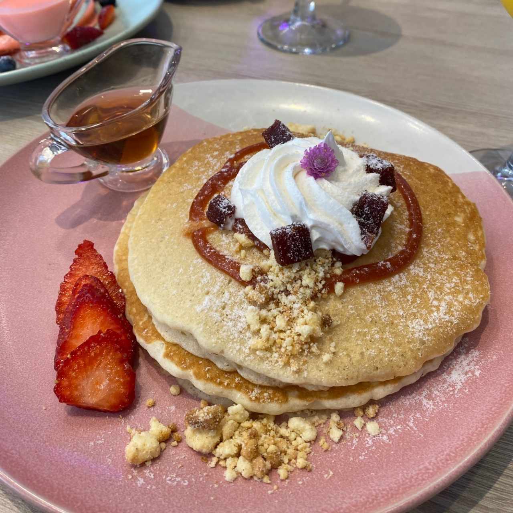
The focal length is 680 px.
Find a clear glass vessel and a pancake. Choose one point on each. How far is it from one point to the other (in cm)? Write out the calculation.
Clear glass vessel: pixel (112, 118), depth: about 35.4 cm
Pancake: pixel (361, 312), depth: about 26.9 cm
Gap across the image: about 15.0 cm
Depth gap = 35.4 - 26.9 = 8.5 cm
Distance = sqrt(gap across the image^2 + depth gap^2) = sqrt(15.0^2 + 8.5^2) = 17.2 cm
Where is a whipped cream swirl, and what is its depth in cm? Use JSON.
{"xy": [304, 195], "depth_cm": 27.4}
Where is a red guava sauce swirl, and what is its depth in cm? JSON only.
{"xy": [332, 279], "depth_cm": 27.2}
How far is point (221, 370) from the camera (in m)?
0.270
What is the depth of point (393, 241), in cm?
28.7
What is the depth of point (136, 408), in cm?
26.5
